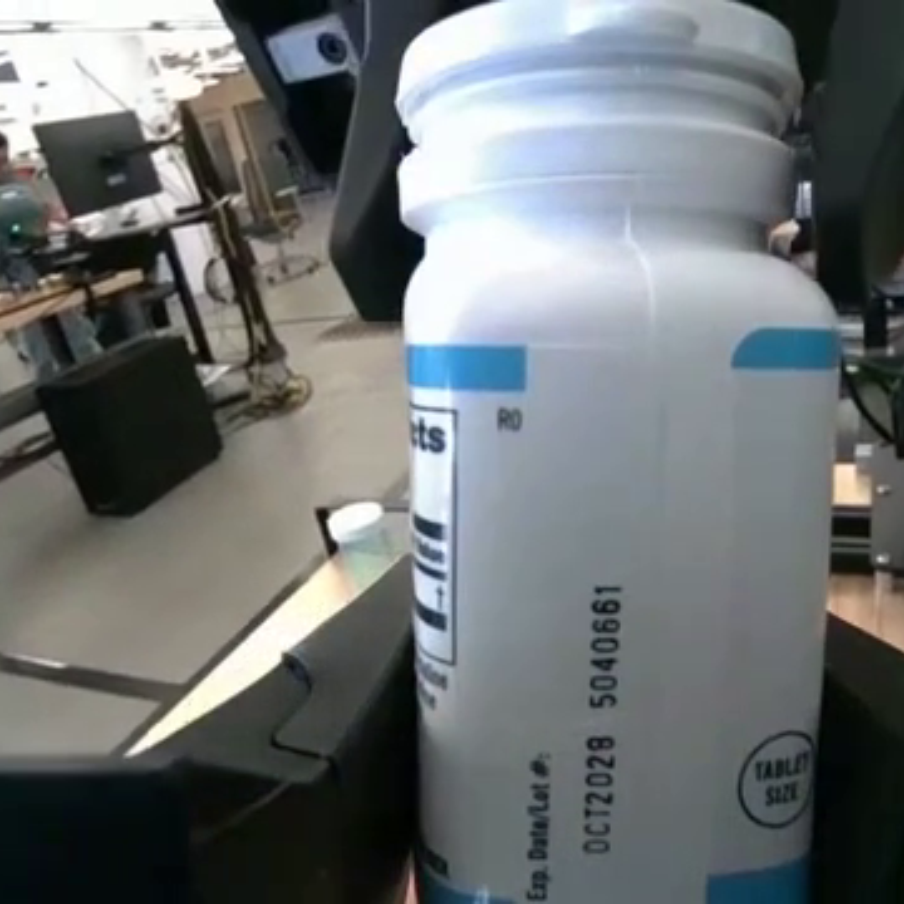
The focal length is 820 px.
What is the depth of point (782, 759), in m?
0.07
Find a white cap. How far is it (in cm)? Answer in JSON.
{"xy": [355, 518], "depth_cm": 38.8}
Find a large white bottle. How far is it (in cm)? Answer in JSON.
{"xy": [624, 342], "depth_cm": 6.3}
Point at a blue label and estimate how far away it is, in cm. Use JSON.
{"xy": [468, 367], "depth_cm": 6.6}
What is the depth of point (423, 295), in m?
0.07
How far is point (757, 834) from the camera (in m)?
0.07
